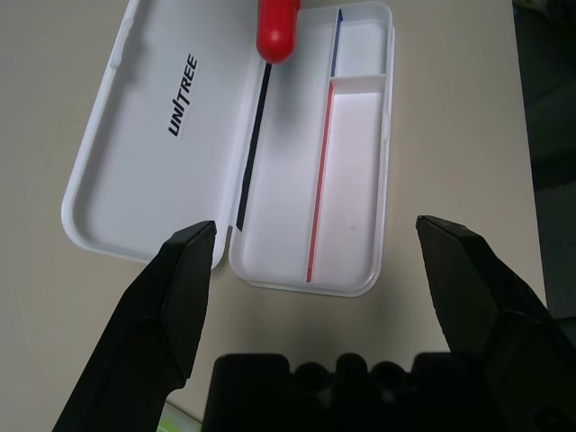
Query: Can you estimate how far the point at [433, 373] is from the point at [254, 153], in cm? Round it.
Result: Around 19 centimetres.
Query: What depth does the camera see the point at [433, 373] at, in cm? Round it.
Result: It's roughly 6 centimetres from the lens.
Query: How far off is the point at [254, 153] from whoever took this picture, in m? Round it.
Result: 0.24 metres, roughly.
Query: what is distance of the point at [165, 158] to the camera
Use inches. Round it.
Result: The depth is 8 inches.
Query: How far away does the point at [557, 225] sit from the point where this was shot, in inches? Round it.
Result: Approximately 22 inches.
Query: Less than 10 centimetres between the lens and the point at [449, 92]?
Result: No.
